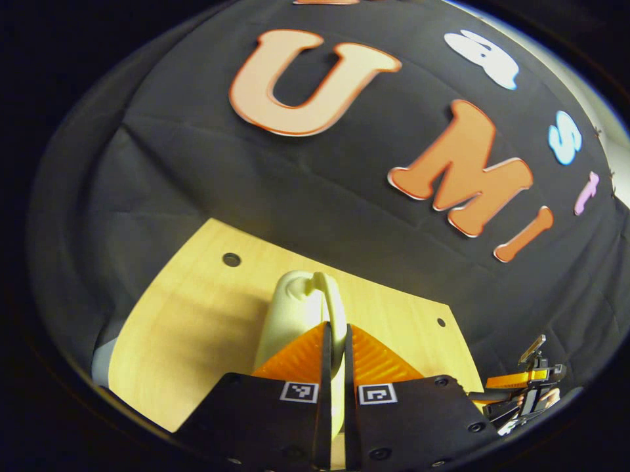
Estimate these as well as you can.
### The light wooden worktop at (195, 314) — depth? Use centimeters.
about 40.9 cm

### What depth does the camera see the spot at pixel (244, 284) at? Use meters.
about 0.560 m

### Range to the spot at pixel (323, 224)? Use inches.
about 24.1 in

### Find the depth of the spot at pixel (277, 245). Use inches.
about 28.3 in

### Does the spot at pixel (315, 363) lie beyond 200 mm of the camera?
no

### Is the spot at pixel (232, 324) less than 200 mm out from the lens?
no

